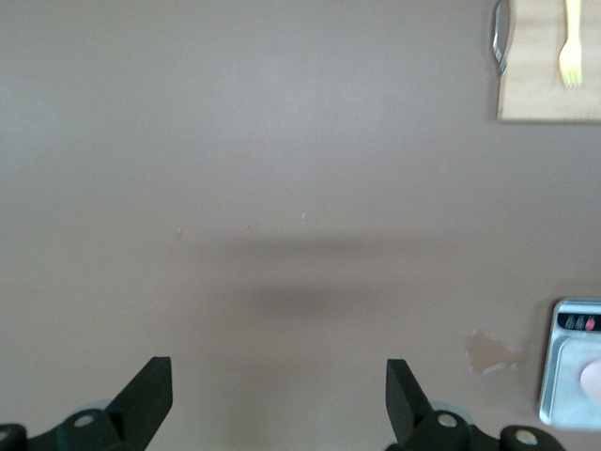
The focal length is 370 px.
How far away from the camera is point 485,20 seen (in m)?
0.47

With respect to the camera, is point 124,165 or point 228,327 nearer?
point 124,165

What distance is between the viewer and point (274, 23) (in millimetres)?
481

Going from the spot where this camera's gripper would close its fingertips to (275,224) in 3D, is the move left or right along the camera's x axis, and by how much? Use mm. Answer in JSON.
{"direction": "left", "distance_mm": 30}

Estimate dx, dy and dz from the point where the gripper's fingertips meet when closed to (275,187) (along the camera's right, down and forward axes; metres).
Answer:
(-0.029, -0.122, 0.356)

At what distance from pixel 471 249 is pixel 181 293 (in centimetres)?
43.7

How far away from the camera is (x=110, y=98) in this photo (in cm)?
50.2

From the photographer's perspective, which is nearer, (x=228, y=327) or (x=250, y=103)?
(x=250, y=103)

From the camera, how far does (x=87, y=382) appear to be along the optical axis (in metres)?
0.58

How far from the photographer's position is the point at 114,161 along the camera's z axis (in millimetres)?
518

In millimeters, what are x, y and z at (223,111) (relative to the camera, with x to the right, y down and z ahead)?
(-111, -164, 503)

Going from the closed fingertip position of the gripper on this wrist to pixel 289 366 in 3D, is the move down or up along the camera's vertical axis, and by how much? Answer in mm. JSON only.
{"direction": "down", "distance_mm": 153}

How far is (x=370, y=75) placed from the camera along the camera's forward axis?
1.609 ft

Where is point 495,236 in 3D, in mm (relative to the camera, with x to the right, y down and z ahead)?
(279, 10, 527)

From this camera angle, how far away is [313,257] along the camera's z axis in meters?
0.54

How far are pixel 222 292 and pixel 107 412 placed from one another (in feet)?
1.45

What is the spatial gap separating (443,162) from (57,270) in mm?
593

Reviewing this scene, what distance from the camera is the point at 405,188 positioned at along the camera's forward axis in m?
0.52

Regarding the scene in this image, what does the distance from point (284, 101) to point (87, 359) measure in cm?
50.4

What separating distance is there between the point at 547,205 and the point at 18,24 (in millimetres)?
772

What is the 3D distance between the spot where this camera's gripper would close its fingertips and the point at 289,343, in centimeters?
41.5

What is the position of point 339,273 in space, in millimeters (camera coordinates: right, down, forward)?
(53, 66, 541)

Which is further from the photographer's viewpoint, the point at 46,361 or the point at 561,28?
the point at 46,361

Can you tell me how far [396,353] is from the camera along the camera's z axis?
1.846 feet

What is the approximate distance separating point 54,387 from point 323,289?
18.35 inches
